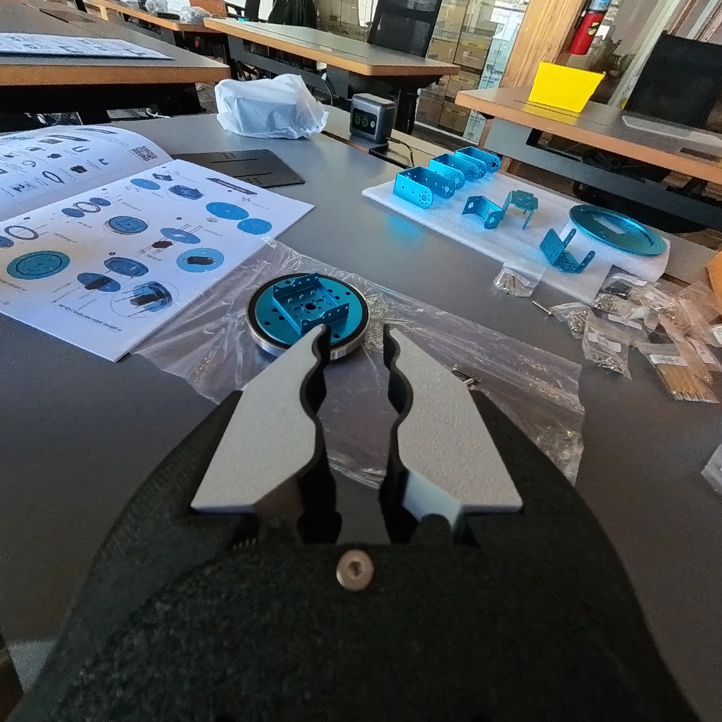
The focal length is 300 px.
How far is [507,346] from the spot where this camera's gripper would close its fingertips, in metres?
0.164

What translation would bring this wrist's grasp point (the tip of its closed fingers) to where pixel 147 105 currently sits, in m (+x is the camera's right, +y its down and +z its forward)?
(-0.574, -0.673, 0.664)

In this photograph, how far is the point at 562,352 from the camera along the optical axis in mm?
262

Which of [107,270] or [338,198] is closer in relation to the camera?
[107,270]

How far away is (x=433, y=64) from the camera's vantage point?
4.982 feet

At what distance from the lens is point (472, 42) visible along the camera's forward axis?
3.187m

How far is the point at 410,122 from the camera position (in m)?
1.918

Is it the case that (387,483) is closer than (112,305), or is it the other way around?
(387,483)

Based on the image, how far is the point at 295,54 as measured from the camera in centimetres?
150.1

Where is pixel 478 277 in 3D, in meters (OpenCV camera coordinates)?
(0.124, -0.088, 0.322)

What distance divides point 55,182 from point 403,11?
245.8 cm

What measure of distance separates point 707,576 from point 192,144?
2.259ft

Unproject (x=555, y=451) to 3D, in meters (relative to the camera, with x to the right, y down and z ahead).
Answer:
(0.126, 0.059, 0.196)

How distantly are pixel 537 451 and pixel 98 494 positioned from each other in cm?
19.6

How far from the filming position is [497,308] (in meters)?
0.291

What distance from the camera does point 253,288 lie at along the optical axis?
265 mm

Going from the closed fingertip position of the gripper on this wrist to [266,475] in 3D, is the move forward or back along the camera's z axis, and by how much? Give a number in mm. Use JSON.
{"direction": "back", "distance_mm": 83}

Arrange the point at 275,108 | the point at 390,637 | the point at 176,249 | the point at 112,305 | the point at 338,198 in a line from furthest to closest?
1. the point at 275,108
2. the point at 338,198
3. the point at 176,249
4. the point at 112,305
5. the point at 390,637

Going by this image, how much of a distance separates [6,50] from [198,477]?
1.161m

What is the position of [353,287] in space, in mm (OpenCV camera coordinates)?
(-7, -69, 285)

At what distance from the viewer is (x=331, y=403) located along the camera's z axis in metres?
0.201

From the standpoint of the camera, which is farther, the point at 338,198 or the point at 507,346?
the point at 338,198

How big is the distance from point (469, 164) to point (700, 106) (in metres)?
1.938

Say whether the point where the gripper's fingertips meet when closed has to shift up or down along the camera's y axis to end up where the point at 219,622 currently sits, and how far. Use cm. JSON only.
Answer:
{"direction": "down", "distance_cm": 5.3}

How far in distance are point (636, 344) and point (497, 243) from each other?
180 millimetres

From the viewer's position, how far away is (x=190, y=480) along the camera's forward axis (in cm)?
6.8

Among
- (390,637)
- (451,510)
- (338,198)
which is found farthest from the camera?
(338,198)
